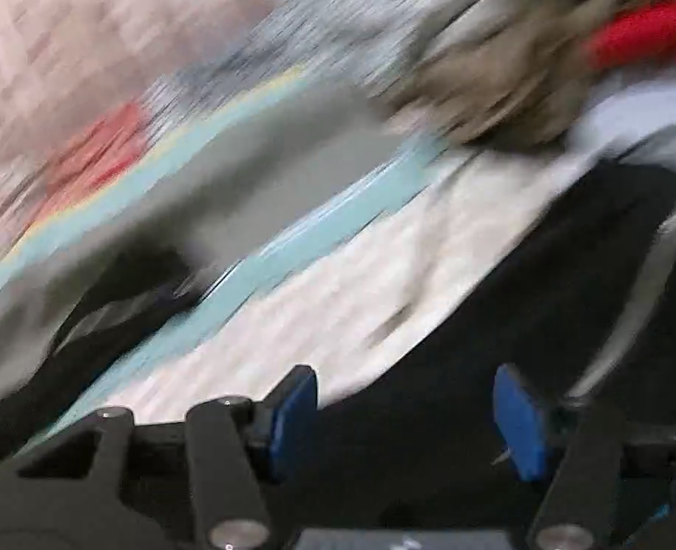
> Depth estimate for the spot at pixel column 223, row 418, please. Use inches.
approx. 3.6 in
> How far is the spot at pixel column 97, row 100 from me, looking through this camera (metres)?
approx. 1.468 m
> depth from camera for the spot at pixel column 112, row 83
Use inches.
approx. 57.9 in
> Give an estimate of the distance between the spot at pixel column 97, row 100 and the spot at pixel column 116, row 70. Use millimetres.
approx. 102 mm
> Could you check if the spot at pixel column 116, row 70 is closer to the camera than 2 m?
yes
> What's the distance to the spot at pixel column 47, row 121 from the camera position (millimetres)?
approx. 1415 mm
